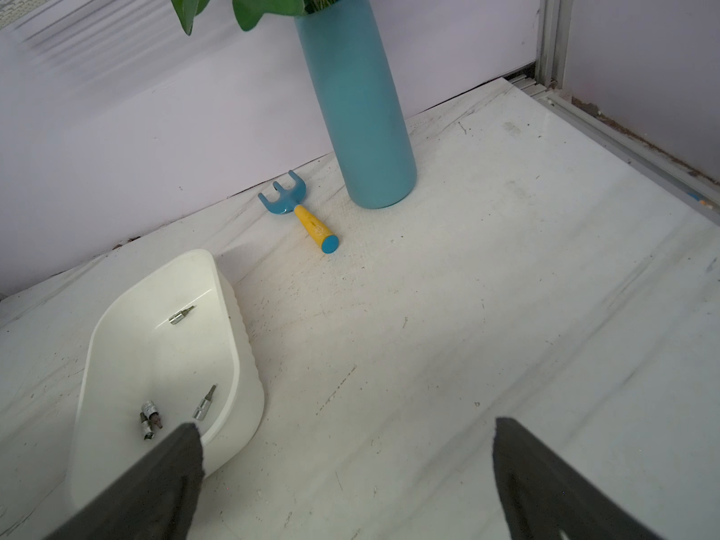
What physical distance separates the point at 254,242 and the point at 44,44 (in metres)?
0.365

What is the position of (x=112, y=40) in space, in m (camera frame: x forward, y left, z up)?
(0.386, 0.337, 0.290)

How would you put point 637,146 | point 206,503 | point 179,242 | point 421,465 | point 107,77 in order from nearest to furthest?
point 421,465 < point 206,503 < point 637,146 < point 107,77 < point 179,242

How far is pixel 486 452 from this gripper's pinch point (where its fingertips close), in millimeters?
177

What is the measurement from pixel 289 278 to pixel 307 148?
0.828 feet

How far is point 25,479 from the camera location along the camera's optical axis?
33.3cm

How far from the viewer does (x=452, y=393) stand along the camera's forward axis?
10.03 inches

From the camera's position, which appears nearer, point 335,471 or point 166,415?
point 335,471

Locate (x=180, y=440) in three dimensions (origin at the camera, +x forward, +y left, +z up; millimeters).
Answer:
(83, 51, -45)

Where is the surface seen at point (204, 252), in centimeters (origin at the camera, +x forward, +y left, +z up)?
(36.8, 19.5, 2.0)

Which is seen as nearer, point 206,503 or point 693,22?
point 206,503

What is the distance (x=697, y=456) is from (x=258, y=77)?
574mm

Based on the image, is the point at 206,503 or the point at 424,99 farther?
the point at 424,99

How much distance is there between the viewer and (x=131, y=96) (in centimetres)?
43.0

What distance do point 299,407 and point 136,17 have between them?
499 millimetres

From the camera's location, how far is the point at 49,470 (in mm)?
329

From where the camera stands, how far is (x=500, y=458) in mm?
95

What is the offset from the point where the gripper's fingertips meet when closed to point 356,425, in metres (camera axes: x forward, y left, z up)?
(0.166, -0.001, -0.075)

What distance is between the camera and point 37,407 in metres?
0.396

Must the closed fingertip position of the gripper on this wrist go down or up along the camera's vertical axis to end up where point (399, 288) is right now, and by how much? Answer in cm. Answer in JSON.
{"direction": "up", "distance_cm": 3.1}

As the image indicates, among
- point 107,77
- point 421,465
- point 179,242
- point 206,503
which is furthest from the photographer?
point 179,242

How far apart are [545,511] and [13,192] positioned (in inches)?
31.50

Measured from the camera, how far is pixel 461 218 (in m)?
0.361

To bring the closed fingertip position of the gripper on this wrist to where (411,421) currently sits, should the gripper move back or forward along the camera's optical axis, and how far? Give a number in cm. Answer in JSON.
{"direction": "forward", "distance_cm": 15.5}

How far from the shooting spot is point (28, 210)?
52.3 cm

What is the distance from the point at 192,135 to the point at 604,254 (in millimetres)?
568

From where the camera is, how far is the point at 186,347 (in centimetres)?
37.0
